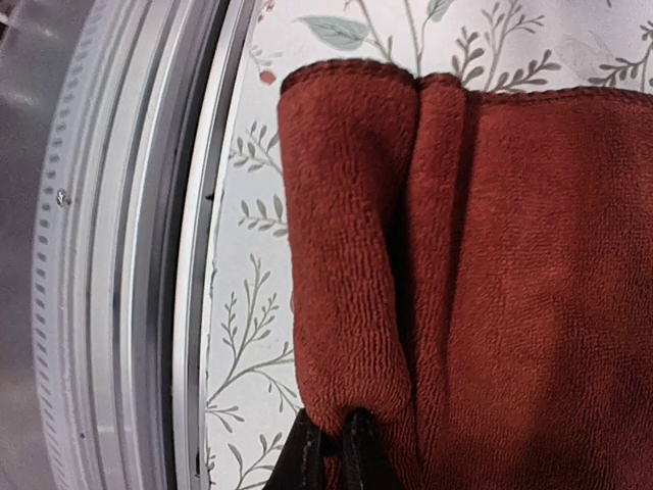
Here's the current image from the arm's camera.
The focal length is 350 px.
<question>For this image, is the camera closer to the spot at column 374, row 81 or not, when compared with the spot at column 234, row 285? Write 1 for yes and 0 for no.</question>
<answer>1</answer>
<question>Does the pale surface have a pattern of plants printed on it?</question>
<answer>Yes, it is printed with leafy sprigs.</answer>
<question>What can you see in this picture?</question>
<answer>There is a reddish-brown cloth, a white surface with a leafy print, a curved grey and silver ridged edge on the left, and dark gripper tips at the bottom.</answer>
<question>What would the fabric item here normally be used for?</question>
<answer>Drying or wiping things.</answer>
